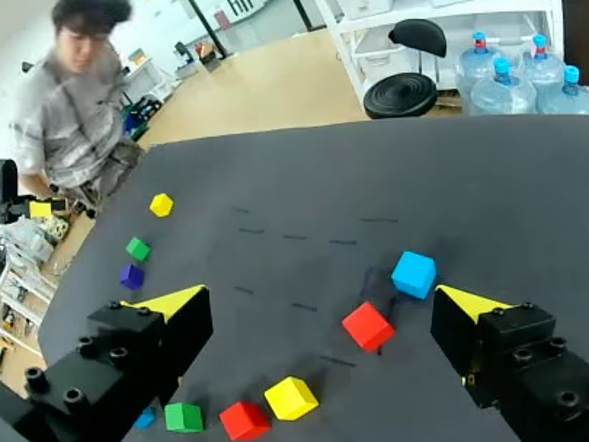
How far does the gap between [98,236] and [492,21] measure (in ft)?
6.030

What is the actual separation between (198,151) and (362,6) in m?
1.136

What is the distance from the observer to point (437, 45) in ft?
2.964

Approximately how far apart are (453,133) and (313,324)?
0.298 meters

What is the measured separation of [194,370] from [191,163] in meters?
0.449

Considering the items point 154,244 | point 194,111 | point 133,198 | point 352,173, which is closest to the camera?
point 352,173

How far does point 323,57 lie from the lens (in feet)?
8.131

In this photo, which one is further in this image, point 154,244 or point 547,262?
point 154,244

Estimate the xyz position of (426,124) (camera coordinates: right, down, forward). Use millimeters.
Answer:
(184, -134, 387)

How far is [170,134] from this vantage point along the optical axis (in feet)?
10.128

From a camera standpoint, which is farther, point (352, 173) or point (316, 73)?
point (316, 73)

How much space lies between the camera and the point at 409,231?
1.020 ft

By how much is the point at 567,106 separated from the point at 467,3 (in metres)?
0.649

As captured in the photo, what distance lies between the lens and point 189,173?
0.619 m

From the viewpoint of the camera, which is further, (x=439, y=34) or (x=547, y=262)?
(x=439, y=34)

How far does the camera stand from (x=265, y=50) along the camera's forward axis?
3.360 meters

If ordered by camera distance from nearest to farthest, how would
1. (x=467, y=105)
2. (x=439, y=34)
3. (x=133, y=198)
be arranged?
1. (x=133, y=198)
2. (x=439, y=34)
3. (x=467, y=105)

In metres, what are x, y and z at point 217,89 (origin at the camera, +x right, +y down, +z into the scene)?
(-0.916, -1.470, 3.212)

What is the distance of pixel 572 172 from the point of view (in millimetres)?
237

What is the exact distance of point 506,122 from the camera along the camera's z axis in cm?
32.0

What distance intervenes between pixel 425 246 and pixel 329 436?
21.0 cm

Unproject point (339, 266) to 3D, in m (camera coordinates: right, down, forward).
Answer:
(0.048, 0.050, 0.328)

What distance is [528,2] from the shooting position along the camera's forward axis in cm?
73.8
